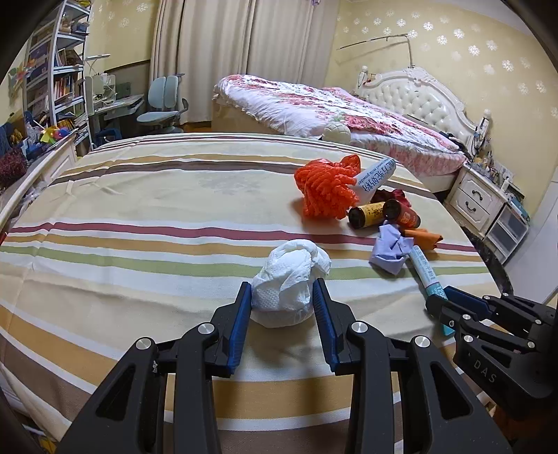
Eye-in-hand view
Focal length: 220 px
1. Given 25 cm, is the crumpled white tissue wad nearer the camera than that?
yes
2. I want to know how far point (405,210) is from point (122,122). Give it in centimeters. Digits only.
283.3
